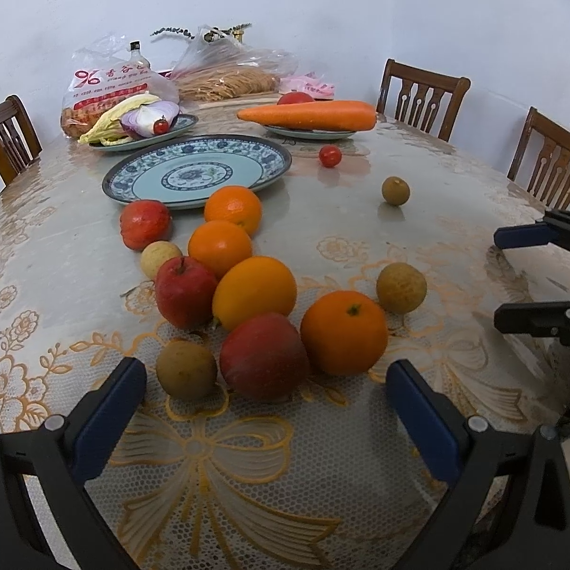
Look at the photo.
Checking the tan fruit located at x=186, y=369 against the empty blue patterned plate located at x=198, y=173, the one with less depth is the tan fruit.
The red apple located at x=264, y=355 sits nine centimetres from the camera.
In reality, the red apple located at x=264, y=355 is three centimetres wide.
